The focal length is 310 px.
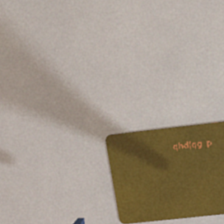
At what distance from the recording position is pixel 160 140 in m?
0.164

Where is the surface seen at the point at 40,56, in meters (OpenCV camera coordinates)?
(-0.035, -0.028, 0.169)

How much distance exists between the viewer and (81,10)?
161 mm

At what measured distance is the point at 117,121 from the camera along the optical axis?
0.550 ft

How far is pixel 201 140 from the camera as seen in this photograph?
160mm

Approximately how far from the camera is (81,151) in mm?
174

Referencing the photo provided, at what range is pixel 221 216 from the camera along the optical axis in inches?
6.53

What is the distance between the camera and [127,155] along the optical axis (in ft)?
0.554

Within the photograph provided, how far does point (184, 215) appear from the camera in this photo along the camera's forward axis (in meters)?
0.169

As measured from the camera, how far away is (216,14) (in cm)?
14.9
